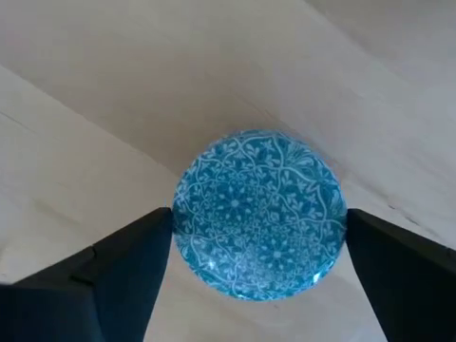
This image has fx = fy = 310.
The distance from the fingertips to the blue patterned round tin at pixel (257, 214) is 0.006 metres.
